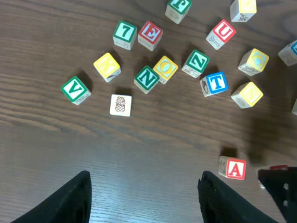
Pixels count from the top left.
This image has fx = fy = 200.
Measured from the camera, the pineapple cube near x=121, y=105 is 12 in away.
